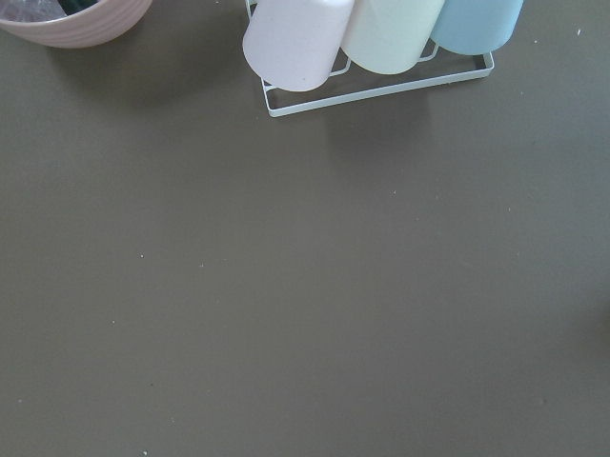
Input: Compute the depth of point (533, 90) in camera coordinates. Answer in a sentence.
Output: Point (533, 90) sits about 17.5 inches away.
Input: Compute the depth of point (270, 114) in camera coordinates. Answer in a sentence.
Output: Point (270, 114) sits about 17.4 inches away.
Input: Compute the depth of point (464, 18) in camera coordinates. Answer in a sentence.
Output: Point (464, 18) sits about 13.2 inches away.
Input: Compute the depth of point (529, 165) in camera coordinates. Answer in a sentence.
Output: Point (529, 165) sits about 16.9 inches away.
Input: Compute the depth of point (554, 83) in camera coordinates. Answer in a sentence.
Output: Point (554, 83) sits about 17.5 inches away.
